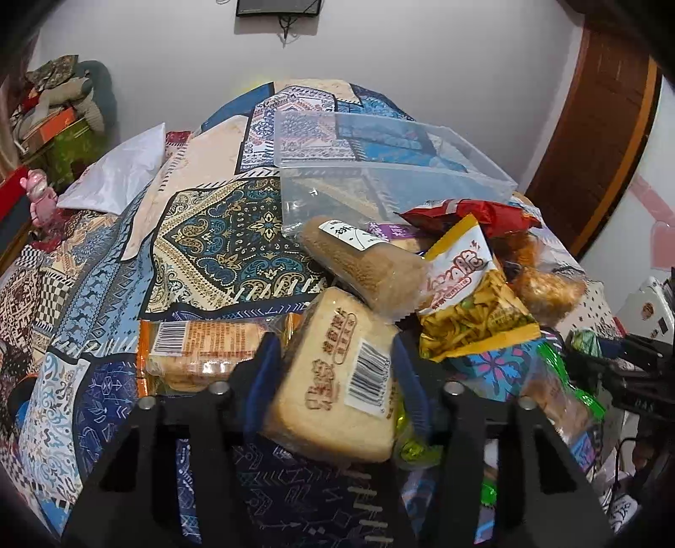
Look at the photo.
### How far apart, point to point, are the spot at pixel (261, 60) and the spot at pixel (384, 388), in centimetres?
~145.3 cm

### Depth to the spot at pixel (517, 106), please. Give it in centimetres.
123.4 cm.

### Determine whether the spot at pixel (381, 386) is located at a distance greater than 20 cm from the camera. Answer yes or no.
No.

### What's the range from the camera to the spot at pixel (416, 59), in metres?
Approximately 1.025 m.

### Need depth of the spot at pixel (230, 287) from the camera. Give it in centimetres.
The spot at pixel (230, 287) sits about 18.4 cm away.

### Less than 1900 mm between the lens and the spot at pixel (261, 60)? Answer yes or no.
Yes.

